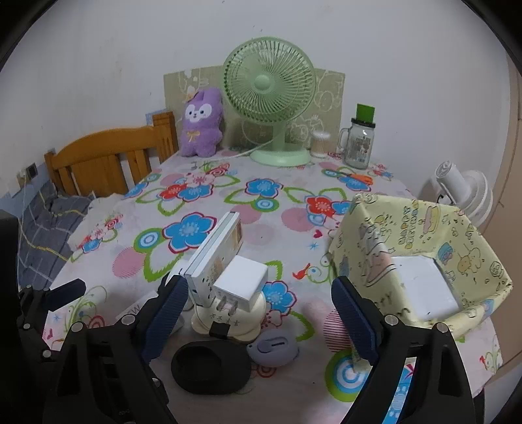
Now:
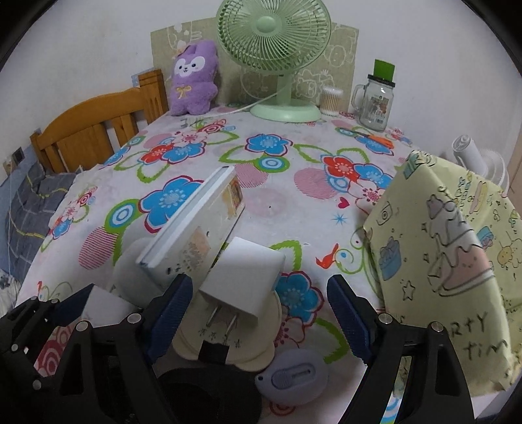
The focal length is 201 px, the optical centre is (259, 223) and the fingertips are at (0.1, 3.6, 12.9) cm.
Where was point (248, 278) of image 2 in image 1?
[244, 279]
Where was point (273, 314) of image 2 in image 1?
[260, 306]
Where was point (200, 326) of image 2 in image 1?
[211, 312]
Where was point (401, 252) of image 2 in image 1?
[349, 264]
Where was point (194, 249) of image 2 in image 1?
[216, 268]
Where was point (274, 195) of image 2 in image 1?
[265, 229]
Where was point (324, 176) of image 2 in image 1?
[305, 214]
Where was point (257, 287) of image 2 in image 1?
[249, 284]
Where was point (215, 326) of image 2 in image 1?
[221, 312]
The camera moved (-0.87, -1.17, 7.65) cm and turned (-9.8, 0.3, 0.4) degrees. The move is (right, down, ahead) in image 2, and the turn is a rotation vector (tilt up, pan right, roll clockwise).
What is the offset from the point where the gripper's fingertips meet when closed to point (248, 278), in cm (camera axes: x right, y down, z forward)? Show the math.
In image 1: (244, 279)
Lens distortion: small
Without the rotation = (244, 279) rotated by (9.8, -0.3, -0.4) degrees = (244, 243)
Disparity in y = 243 - 278 = -35 px
Pixels from centre = 243 - 223 = 20 px
Depth = (focal length × move down - pixels from centre × move ahead) / disparity = (201 × (-1.17) - 20 × 7.65) / (-35) = (-235.17 - 153) / (-35) = -388.17 / (-35) = 11.1 cm
Right of the camera = (x - centre x) × depth / focal length = (248 - 259) × 11.1 / 201 = -0.6 cm
Down from the camera = (y - centre y) × depth / focal length = (278 - 223) × 11.1 / 201 = 3.0 cm
From the fingertips = (right, down, depth) - fingertips = (-0.6, 3.0, 11.1) - (0.1, 3.6, 12.9) = (-0.7, -0.6, -1.8) cm
Between the fingers? maybe
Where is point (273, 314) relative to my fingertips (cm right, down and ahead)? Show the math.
In image 1: (260, 306)
Lens distortion: small
Without the rotation = (260, 306) rotated by (9.8, -0.3, -0.4) degrees = (259, 268)
Disparity in y = 268 - 314 = -46 px
Pixels from centre = 268 - 223 = 45 px
Depth = (focal length × move down - pixels from centre × move ahead) / disparity = (201 × (-1.17) - 45 × 7.65) / (-46) = (-235.17 - 344.25) / (-46) = -579.42 / (-46) = 12.6 cm
Right of the camera ≈ 1.0 cm
Down from the camera ≈ 6.2 cm
From the fingertips = (right, down, depth) - fingertips = (1.0, 6.2, 12.6) - (0.1, 3.6, 12.9) = (0.9, 2.6, -0.3) cm
Between the fingers? no
